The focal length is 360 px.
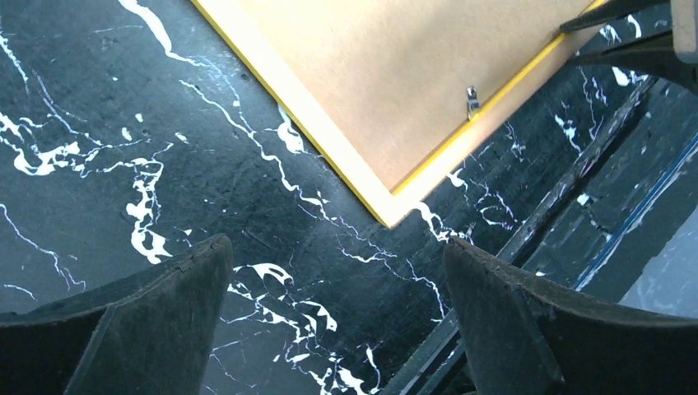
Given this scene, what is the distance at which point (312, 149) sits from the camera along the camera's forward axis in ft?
0.75

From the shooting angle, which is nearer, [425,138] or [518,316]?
[518,316]

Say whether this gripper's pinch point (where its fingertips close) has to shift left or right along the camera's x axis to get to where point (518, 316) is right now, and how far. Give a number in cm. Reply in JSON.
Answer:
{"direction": "right", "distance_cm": 4.6}

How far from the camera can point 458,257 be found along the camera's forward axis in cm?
13.2

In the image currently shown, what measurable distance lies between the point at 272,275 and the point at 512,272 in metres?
0.17

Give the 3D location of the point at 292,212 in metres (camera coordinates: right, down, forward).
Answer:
(-0.032, 0.008, 0.232)

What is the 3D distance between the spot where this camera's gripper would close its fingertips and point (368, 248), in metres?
0.11

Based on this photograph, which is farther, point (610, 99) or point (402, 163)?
point (610, 99)

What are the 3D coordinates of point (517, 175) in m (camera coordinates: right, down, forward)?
(0.137, -0.020, 0.277)

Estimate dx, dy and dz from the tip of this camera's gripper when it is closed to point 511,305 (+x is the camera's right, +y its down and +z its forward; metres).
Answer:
(0.046, 0.009, -0.058)

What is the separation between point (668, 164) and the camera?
0.32 meters

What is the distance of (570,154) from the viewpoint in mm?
288

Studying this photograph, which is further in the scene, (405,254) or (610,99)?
(610,99)

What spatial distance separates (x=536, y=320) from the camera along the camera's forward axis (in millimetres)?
80

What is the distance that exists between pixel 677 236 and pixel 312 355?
368 millimetres

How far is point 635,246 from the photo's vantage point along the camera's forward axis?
33.0 centimetres

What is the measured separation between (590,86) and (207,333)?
32.2 centimetres

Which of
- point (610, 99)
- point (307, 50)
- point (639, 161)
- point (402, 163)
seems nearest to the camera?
point (307, 50)

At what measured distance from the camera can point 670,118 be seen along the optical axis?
0.32m

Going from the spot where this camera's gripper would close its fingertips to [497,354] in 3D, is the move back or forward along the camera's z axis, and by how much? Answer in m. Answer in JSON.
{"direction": "back", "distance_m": 0.050}

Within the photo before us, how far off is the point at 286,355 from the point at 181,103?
180mm

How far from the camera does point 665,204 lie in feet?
1.08

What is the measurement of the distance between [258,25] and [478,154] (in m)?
0.17

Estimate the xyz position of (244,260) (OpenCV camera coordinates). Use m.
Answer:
(-0.063, 0.038, 0.229)

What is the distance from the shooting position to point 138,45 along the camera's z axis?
190mm

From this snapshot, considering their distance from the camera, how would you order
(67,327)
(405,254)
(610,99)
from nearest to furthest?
1. (67,327)
2. (405,254)
3. (610,99)

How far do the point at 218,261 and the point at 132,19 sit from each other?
146mm
